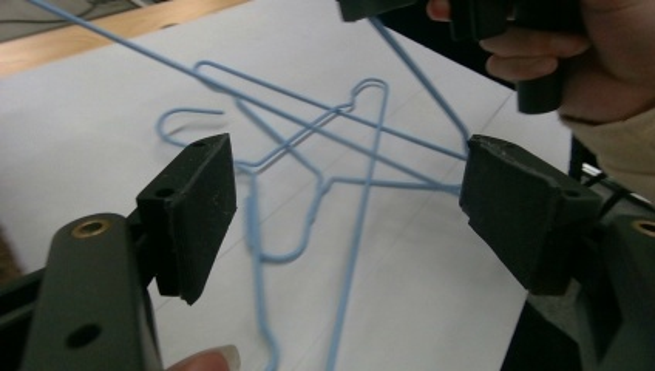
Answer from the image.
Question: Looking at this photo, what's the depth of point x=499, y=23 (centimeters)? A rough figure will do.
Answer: 18

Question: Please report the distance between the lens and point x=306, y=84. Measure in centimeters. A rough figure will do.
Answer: 40

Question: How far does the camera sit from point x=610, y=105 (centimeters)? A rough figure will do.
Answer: 20

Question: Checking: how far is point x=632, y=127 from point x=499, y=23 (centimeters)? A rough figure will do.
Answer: 10

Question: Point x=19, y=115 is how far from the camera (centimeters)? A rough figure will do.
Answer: 30

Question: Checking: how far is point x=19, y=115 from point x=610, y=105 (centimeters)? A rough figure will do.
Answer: 46

